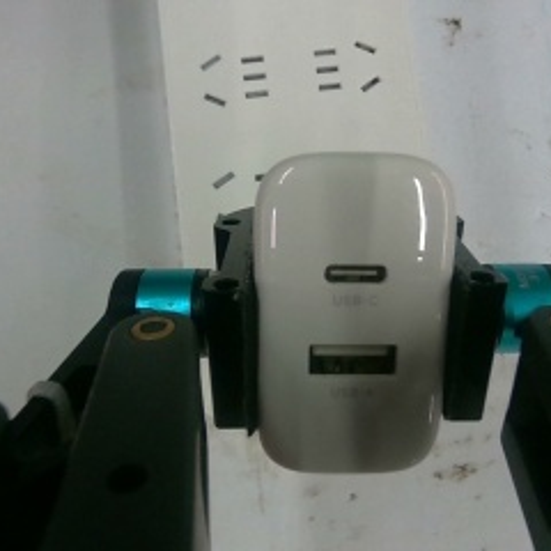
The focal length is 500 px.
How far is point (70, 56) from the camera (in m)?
0.200
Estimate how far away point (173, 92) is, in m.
0.169
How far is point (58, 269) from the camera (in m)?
0.189
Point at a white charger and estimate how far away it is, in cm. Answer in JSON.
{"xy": [354, 311], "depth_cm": 8.9}
